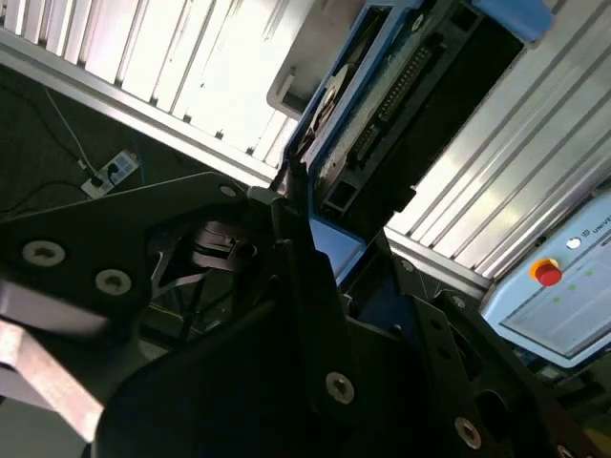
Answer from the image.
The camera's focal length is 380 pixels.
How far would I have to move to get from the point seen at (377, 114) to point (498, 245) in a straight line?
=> They're about 49.1 centimetres apart.
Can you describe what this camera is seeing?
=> A black gripper with metal screws fills the lower part of the view and reaches toward a blue and black case with electronic parts inside. The case rests on a ridged, silvery metal surface. A light blue control panel is on the right, and a white power strip with cables is on the left against a dark floor.
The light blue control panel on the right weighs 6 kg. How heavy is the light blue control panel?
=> The light blue control panel weighs 6 kg.
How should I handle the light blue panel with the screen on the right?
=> Hold it by its edges and avoid bumping the button on its front by accident.
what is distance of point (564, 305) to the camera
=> It's about 54.1 centimetres away.
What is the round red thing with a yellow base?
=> An emergency stop button
